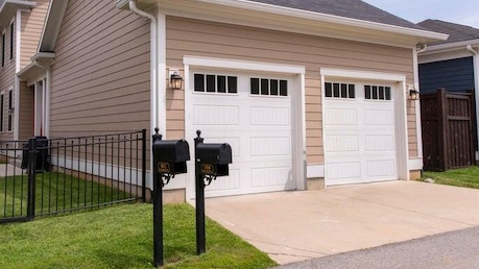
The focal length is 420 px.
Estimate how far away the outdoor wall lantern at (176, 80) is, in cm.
652.7
